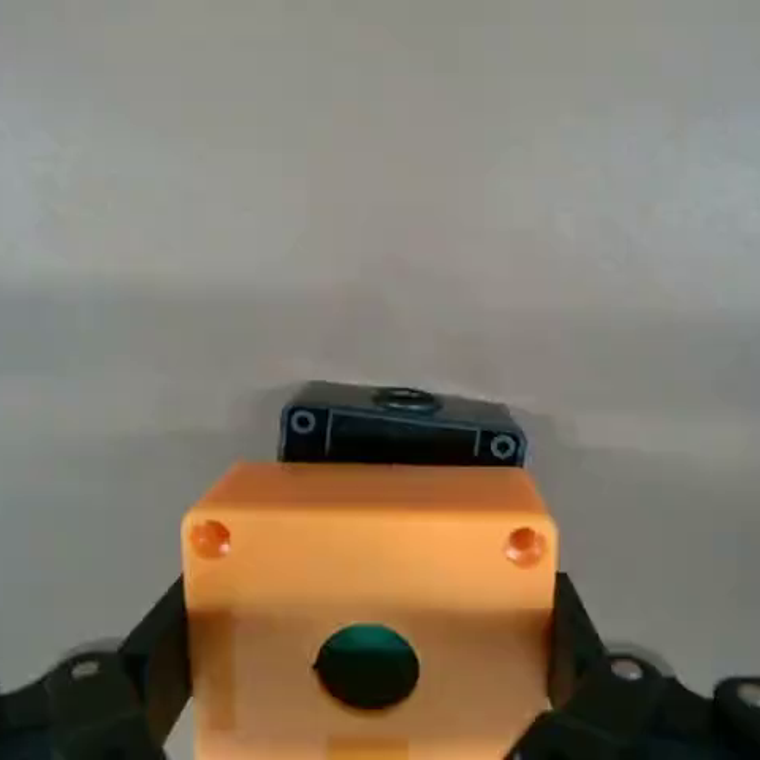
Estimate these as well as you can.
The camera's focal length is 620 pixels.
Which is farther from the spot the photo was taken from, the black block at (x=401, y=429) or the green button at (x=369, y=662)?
The black block
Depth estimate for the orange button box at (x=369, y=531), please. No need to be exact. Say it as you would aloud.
Twelve centimetres
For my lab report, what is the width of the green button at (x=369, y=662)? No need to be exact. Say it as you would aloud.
Two centimetres
